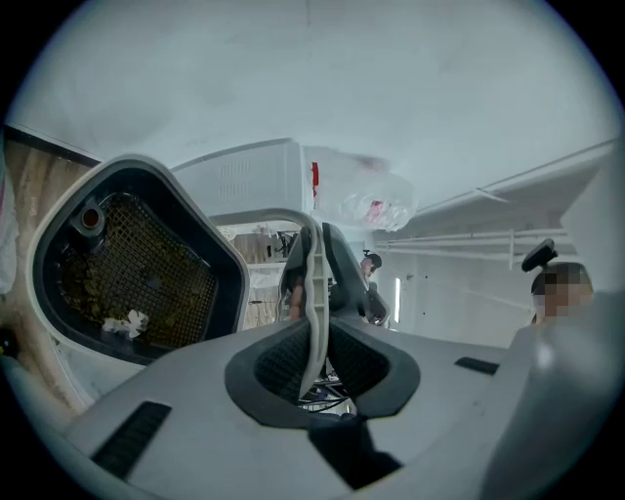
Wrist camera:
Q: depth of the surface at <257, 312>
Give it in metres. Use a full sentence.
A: Looking through the camera, the surface at <257, 312> is about 1.682 meters away.
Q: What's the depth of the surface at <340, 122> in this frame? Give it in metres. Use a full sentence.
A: The distance between the lens and the surface at <340, 122> is 0.356 meters.
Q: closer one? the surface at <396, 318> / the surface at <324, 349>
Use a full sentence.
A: Of the surface at <324, 349> and the surface at <396, 318>, the one nearer the lens is the surface at <324, 349>.
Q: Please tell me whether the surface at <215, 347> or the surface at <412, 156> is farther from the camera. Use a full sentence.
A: Between the surface at <215, 347> and the surface at <412, 156>, the greater distance from the camera belongs to the surface at <412, 156>.
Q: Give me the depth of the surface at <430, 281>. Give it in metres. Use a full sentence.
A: Measured from the camera, the surface at <430, 281> is 2.439 meters away.
